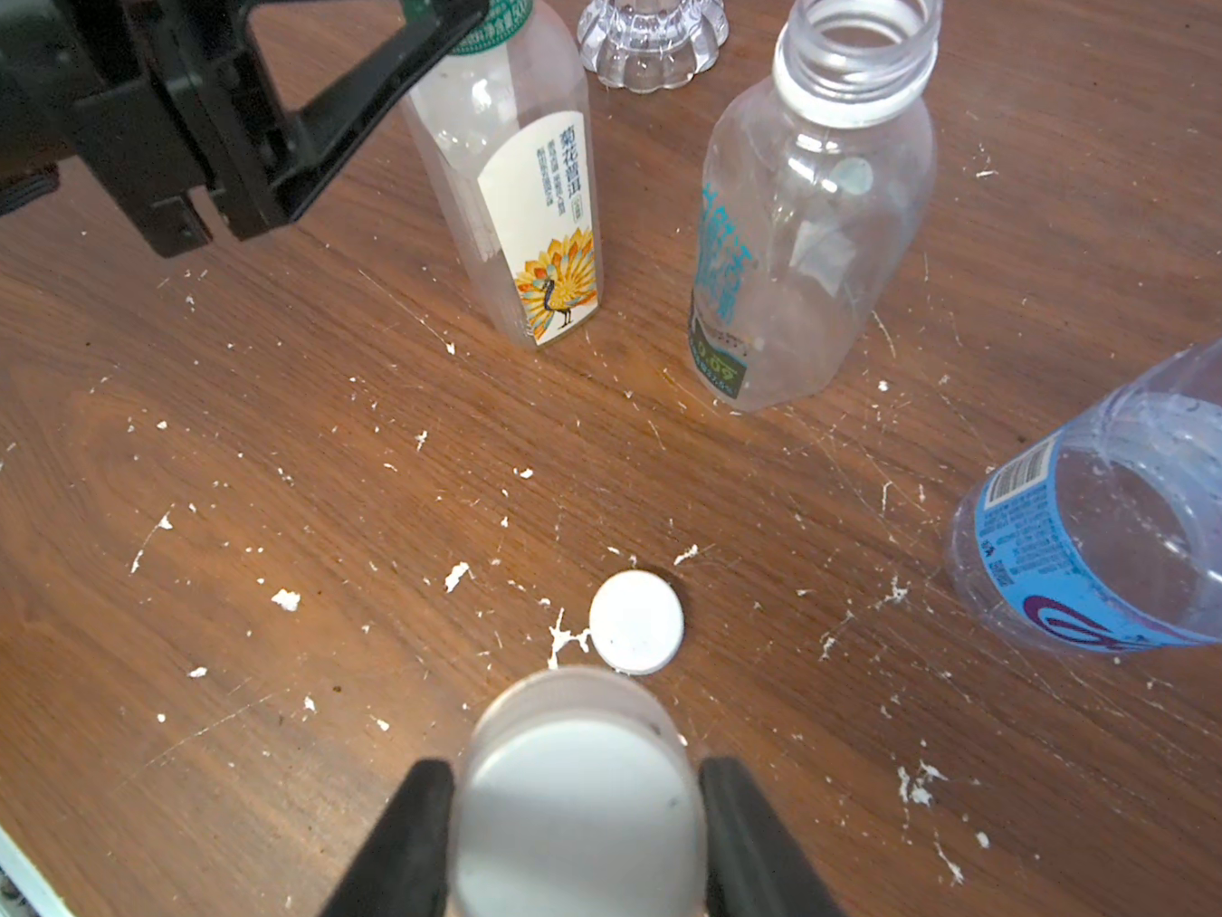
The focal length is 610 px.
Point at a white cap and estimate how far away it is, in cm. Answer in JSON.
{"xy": [638, 613], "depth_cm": 26.8}
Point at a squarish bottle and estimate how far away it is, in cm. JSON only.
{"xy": [819, 172], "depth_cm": 17.9}
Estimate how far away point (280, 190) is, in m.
0.165
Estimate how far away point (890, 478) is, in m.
0.284
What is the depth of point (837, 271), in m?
0.202
